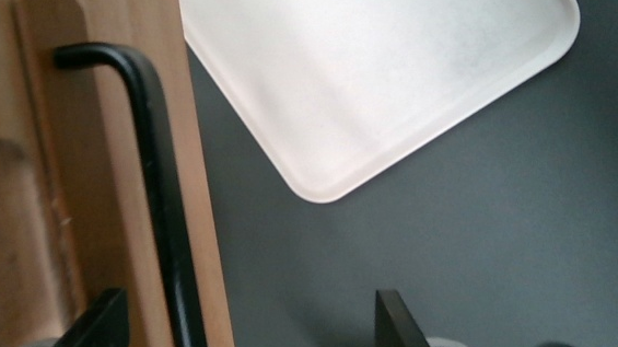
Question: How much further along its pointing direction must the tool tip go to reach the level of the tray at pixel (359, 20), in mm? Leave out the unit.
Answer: 224

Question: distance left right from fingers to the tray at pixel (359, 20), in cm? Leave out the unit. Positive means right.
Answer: 8.2

